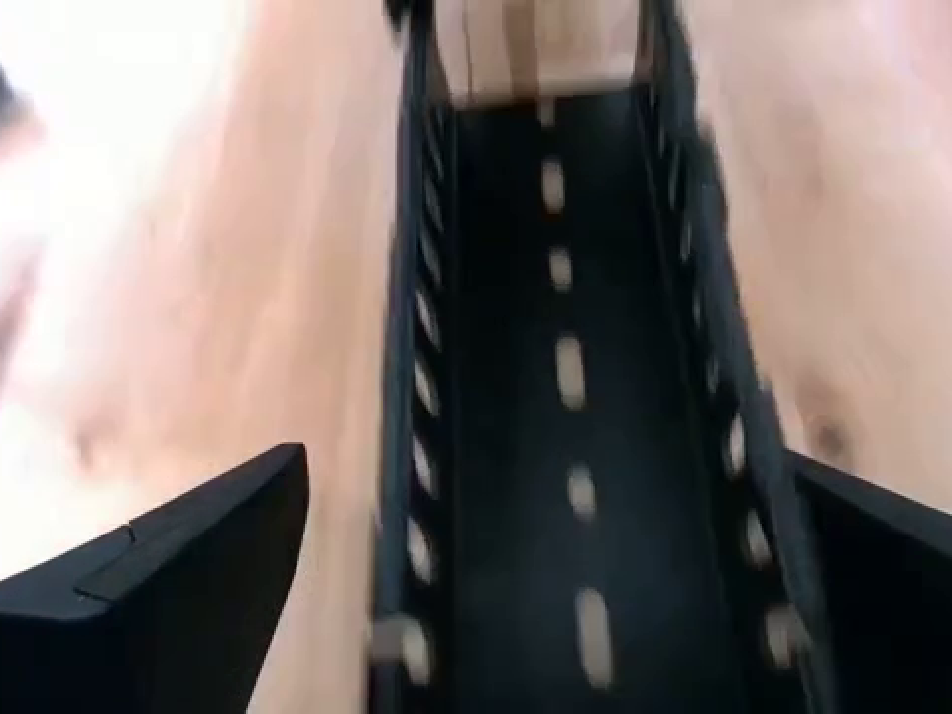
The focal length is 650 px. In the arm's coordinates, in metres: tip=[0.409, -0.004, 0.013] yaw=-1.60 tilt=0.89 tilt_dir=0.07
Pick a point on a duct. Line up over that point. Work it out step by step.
Duct: pixel (568, 399)
Where the gripper would land: (545, 499)
Error right in the image ~ 0.006 m
Error up in the image ~ 0.020 m
Image right, in the arm's axes = (cos(yaw), sin(yaw)) = (cos(-1.60), sin(-1.60)) = (-0.029, -1.000)
Image up, in the arm's axes = (-sin(yaw), cos(yaw)) = (1.000, -0.029)
Move = error right * image right + error up * image up = 0.006 * (-0.029, -1.000) + 0.020 * (1.000, -0.029) = (0.020, -0.007) m
Target = tip + move = (0.409, -0.004) + (0.020, -0.007) = (0.429, -0.011) m
Distance to move = sqrt(0.020**2 + (-0.007)**2) = 0.021 m
Lined up to begin with (within 0.02 m)? 0.021 >= 0.02, so no
